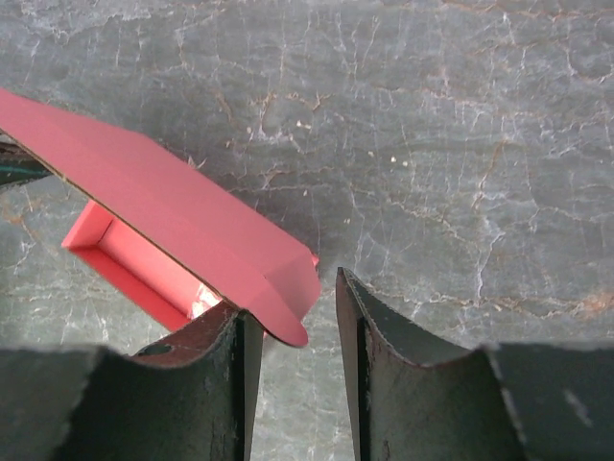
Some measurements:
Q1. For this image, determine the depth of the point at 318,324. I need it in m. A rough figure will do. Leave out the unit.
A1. 0.22

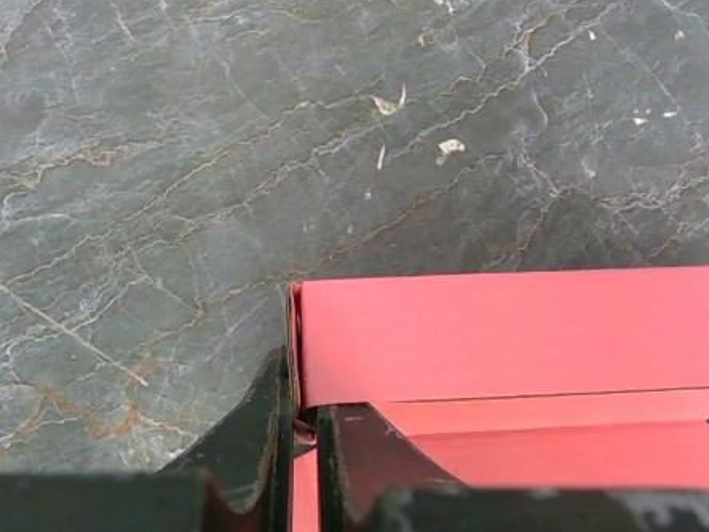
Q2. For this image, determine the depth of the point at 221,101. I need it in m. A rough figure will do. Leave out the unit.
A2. 0.20

